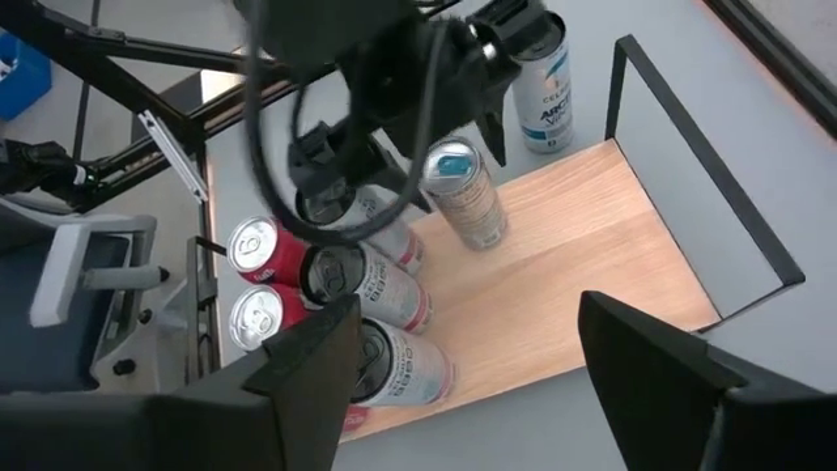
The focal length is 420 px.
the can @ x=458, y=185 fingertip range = 21.7 cm
